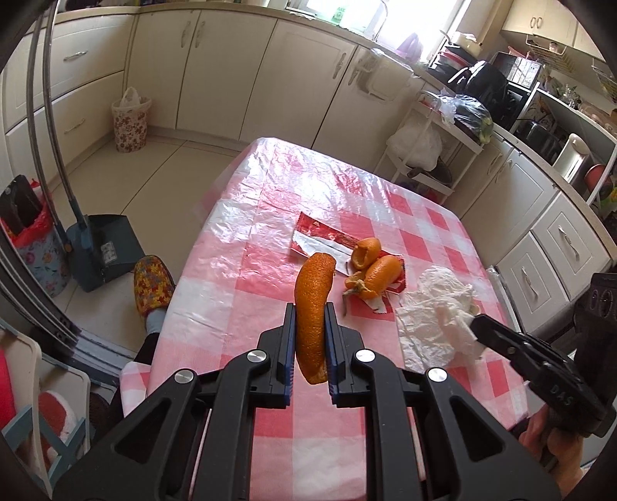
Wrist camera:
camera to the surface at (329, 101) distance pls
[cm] 94.7 cm
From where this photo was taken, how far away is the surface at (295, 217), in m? 0.282 m
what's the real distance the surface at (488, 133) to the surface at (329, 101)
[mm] 750 mm
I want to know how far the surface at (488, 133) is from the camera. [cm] 71.9 cm
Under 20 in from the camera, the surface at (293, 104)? nope
